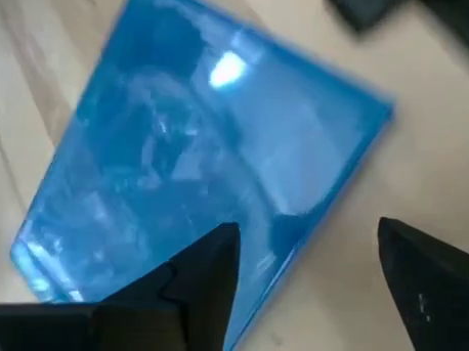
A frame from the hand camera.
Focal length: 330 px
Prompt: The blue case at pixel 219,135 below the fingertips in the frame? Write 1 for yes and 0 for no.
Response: 0

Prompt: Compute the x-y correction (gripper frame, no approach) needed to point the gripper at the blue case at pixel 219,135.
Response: left: 1.3 inches / up: 0.8 inches

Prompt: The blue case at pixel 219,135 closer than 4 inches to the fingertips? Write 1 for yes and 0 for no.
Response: 1

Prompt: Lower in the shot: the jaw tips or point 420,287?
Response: point 420,287

